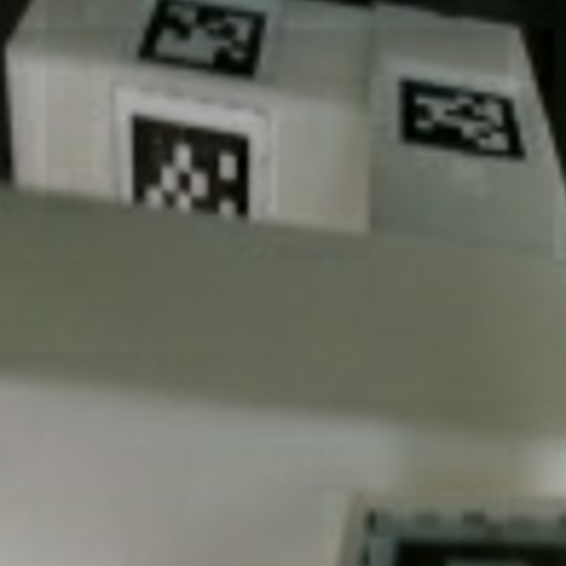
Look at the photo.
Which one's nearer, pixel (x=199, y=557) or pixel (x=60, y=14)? pixel (x=199, y=557)
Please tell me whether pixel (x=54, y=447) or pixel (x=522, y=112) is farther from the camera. pixel (x=522, y=112)
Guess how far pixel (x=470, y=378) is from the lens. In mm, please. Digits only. 103
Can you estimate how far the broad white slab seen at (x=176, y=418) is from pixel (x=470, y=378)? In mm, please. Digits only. 33
